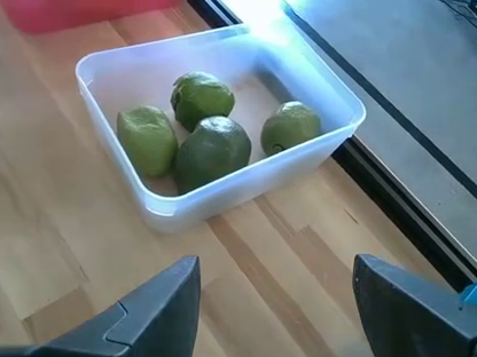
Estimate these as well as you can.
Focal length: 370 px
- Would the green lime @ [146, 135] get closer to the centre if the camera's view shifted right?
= no
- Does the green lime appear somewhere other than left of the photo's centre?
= no
